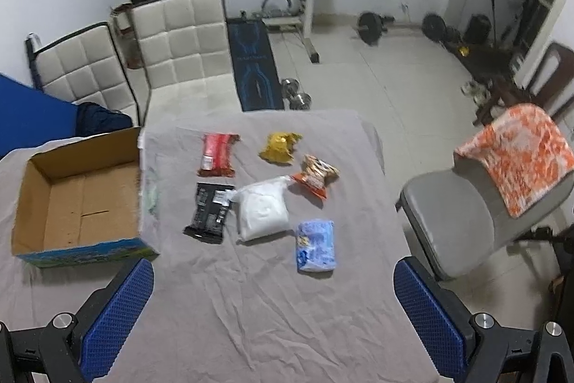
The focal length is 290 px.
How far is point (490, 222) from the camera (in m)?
0.861
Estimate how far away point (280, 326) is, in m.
0.450
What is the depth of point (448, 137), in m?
1.630
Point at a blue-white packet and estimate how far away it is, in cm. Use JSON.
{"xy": [316, 251], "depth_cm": 49.8}
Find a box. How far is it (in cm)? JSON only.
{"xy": [76, 211], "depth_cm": 54.9}
